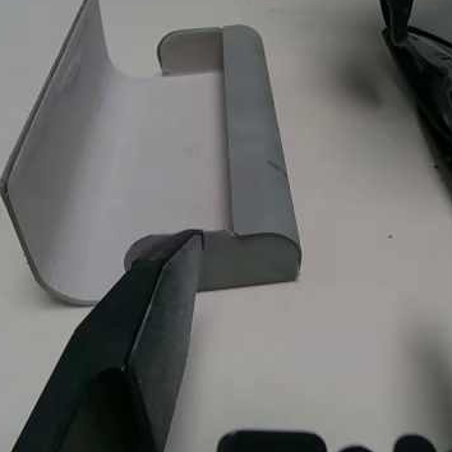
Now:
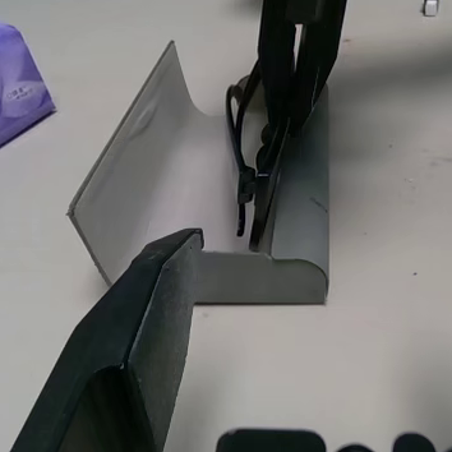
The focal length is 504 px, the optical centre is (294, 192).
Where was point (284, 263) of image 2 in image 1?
[249, 239]
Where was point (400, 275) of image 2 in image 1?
[372, 239]
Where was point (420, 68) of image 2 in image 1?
[355, 20]
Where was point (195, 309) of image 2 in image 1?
hidden
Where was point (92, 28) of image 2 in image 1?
out of view
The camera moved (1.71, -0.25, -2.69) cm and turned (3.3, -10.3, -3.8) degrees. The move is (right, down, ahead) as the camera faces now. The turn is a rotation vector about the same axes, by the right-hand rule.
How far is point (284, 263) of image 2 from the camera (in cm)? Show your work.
In image 1: (249, 239)
Lens distortion: small
Corrected for the turn = (249, 239) rotated by (-3.3, 10.3, 3.8) degrees = (336, 268)
Shift in x = 336 - 284 = 52 px
Pixels from centre = 336 - 294 = 42 px
Depth = (focal length * move right - pixels from centre * move ahead) / shift = (504 * 1.71 - 42 * (-2.69)) / 52 = (861.84 - (-112.98)) / 52 = 974.82 / 52 = 18.7 cm
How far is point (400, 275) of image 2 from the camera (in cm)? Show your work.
In image 1: (372, 239)
Lens distortion: small
Corrected for the turn = (372, 239) rotated by (-3.3, 10.3, 3.8) degrees = (465, 280)
Shift in x = 465 - 400 = 65 px
Pixels from centre = 465 - 294 = 171 px
Depth = (focal length * move right - pixels from centre * move ahead) / shift = (504 * 1.71 - 171 * (-2.69)) / 65 = (861.84 - (-459.99)) / 65 = 1321.83 / 65 = 20.3 cm
